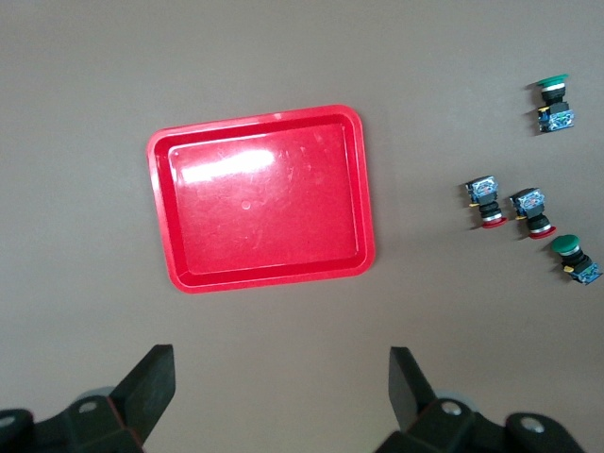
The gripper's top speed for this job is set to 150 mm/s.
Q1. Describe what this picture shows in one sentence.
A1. A shallow red tray lies on a plain grey surface with four small electronic parts with red or green ends to its right, and two black gripper fingers reach in from the bottom edge.

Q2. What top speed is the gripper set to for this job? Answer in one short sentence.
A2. The gripper's top speed is set to 150 mm/s.

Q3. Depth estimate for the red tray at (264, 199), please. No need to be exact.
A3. 0.59 m

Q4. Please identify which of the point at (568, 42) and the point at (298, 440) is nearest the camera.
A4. The point at (568, 42)

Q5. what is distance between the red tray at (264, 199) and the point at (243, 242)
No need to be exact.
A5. 0.08 m

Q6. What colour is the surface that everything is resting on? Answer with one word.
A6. Grey

